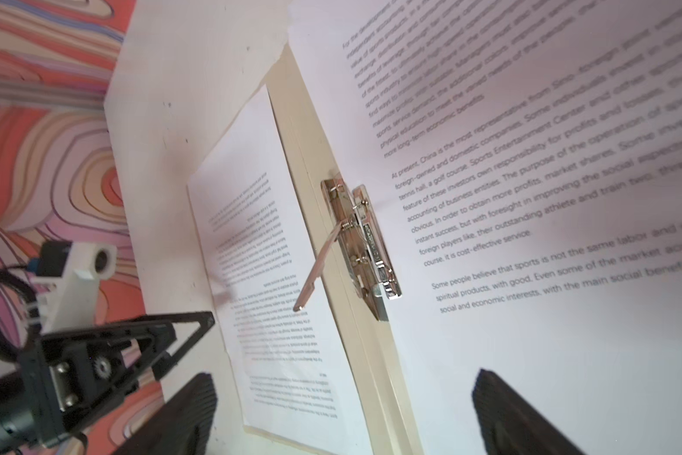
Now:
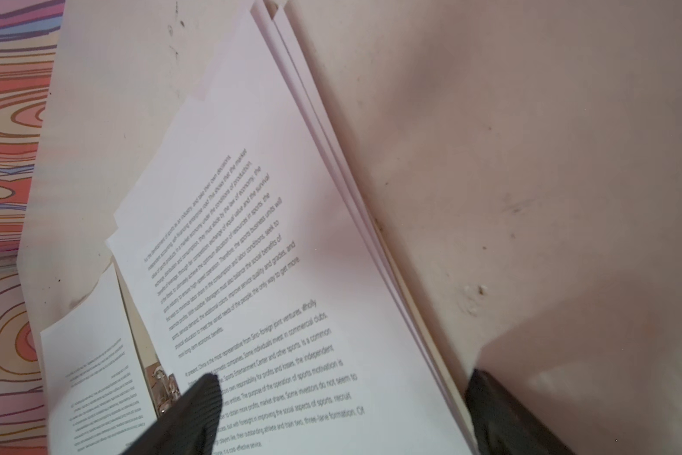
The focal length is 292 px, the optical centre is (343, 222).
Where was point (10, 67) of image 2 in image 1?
out of view
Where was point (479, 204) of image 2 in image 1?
out of view
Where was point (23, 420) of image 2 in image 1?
hidden
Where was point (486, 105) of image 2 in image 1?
out of view
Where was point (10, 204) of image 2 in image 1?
[108, 29]
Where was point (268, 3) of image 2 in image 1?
out of view
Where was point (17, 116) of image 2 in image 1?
out of view
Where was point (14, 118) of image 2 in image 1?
out of view
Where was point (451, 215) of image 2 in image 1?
out of view
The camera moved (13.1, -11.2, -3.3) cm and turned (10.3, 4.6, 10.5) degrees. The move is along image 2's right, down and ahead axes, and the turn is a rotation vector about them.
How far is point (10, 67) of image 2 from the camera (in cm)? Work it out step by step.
In image 1: out of view, so can't triangulate
Estimated depth ≈ 35.9 cm
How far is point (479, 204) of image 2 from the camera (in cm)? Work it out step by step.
In image 1: out of view, so can't triangulate
Estimated depth ≈ 9.2 cm
